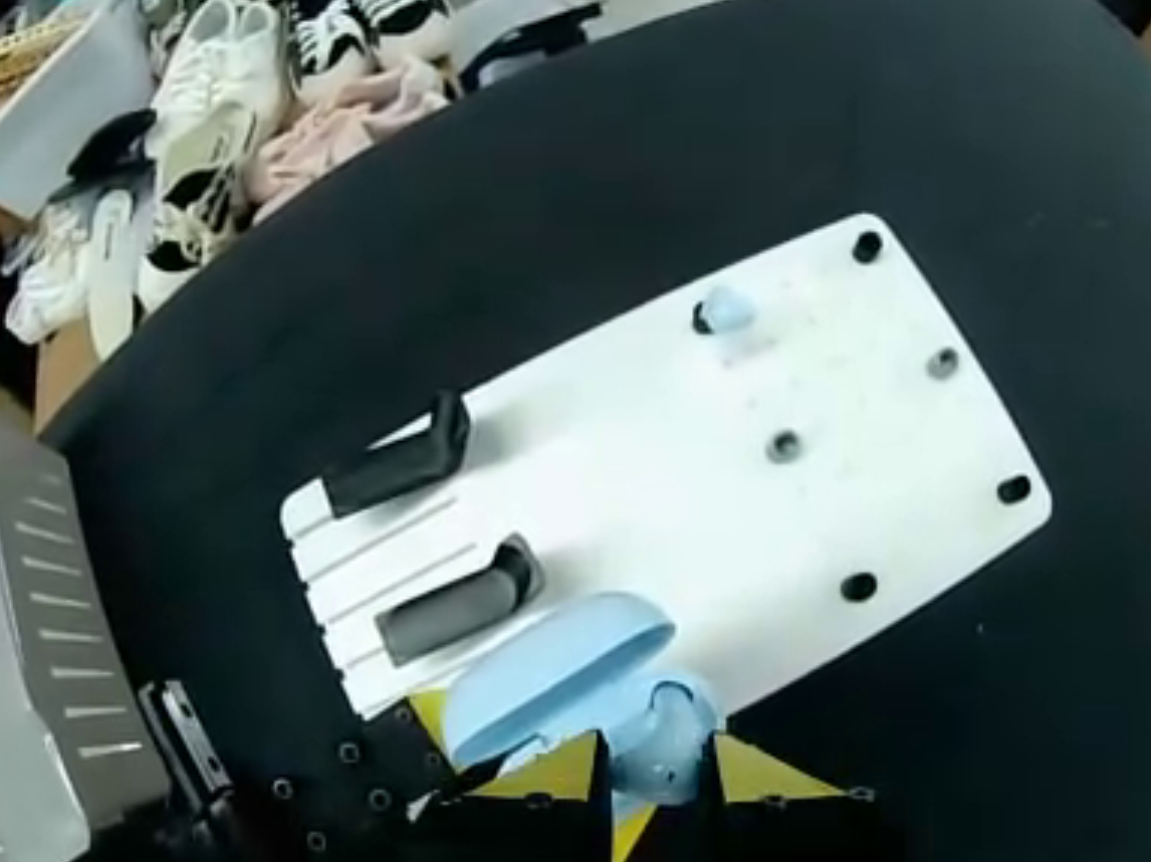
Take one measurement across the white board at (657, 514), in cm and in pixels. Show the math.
True span ≈ 15.8 cm
Endpoints: (566, 344), (756, 700)
Span in pixels = √((756 - 566)² + (700 - 344)²) = 404 px
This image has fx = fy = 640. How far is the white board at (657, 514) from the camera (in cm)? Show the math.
Distance = focal length · true span / span in pixels = 640 · 15.8 / 404 = 25.0 cm
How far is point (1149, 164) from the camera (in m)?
0.28
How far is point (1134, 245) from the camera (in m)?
0.27
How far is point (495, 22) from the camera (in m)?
1.17
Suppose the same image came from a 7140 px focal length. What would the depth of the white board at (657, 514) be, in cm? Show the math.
Distance = focal length · true span / span in pixels = 7140 · 15.8 / 404 = 279.2 cm
